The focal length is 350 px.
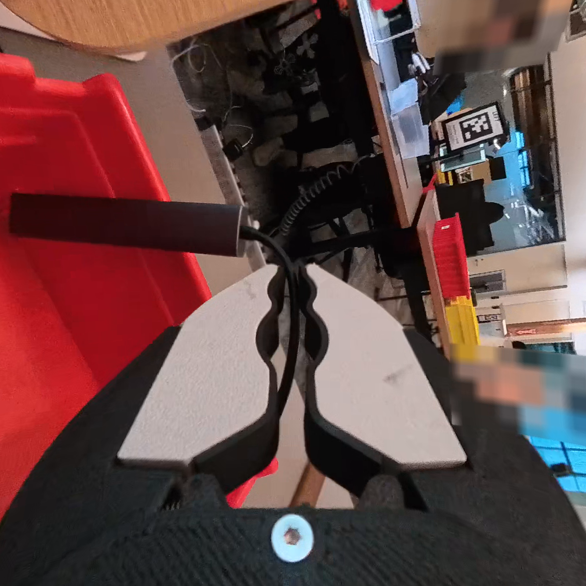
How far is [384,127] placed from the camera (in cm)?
123.5

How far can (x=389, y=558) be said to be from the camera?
1.91 inches

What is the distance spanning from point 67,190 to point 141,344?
86 millimetres

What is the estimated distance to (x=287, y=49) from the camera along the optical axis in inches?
64.02

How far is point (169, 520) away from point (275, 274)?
0.078 metres

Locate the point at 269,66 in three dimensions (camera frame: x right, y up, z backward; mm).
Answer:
(-114, 1090, -1694)

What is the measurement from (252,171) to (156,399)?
5.981 feet

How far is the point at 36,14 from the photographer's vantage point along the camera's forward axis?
4.97 inches

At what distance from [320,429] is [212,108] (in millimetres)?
1747

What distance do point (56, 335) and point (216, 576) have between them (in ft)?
0.667

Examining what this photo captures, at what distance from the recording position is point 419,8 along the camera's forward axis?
1.136m

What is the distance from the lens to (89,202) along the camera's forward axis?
153mm

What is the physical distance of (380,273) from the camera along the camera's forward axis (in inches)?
145.70

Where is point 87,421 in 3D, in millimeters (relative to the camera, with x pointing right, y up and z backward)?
(-41, -25, -70)

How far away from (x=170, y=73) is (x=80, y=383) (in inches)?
11.18

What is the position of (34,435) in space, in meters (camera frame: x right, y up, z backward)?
(-0.137, -0.076, -0.188)

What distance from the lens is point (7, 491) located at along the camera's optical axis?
17.4 centimetres

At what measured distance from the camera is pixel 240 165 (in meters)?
1.688
